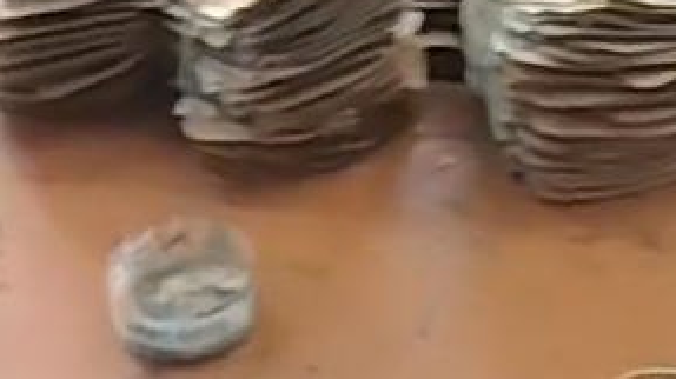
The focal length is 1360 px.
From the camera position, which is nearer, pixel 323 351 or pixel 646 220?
pixel 323 351

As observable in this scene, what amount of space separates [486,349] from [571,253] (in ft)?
0.248

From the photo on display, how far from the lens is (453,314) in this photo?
603mm

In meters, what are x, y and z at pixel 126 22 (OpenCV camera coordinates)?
(-0.109, -0.086, 0.700)

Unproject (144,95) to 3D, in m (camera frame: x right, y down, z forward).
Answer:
(-0.103, -0.050, 0.725)

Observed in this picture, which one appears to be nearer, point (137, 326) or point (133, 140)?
point (137, 326)

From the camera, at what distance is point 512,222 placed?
2.140ft

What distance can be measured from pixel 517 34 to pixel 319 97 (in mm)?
101

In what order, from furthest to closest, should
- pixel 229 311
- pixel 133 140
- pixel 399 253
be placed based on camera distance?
1. pixel 133 140
2. pixel 399 253
3. pixel 229 311

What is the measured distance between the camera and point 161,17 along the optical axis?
0.702 meters

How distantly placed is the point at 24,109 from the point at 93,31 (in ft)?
0.210

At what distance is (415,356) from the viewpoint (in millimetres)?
582

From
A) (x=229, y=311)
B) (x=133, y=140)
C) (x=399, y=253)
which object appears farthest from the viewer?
(x=133, y=140)

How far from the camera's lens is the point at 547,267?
624 millimetres

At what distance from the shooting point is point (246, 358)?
1.907 feet

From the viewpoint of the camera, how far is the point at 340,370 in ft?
1.881

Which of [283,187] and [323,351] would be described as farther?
[283,187]

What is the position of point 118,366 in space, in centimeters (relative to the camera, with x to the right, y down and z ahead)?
(-9.4, 7.6, 58.3)

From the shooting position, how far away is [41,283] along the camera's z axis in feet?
2.061

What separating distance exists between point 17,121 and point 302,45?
171mm

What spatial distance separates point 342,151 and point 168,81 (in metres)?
0.102

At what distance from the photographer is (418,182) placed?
2.234 ft
